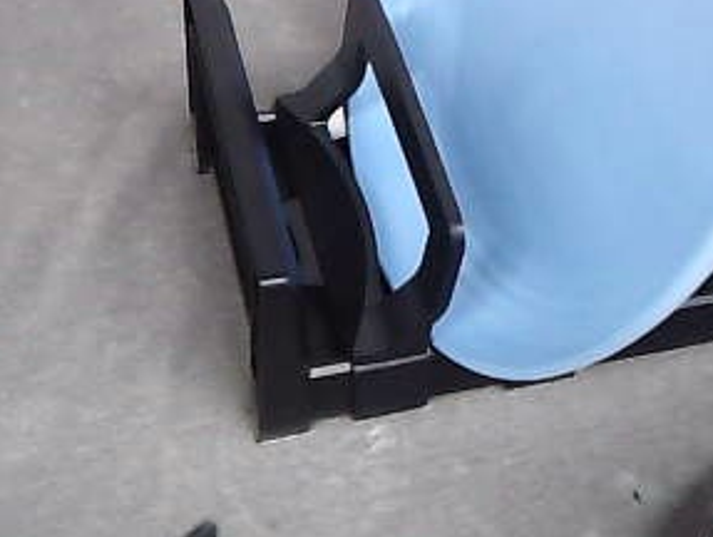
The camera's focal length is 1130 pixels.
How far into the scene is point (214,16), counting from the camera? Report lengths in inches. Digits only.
13.6

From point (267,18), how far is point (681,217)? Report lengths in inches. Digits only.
9.4

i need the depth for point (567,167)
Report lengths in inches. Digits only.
12.9

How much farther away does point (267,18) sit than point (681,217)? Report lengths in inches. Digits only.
7.4

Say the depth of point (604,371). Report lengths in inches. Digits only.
14.5

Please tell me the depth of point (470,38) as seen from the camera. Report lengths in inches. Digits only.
14.6

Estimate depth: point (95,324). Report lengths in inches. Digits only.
14.4

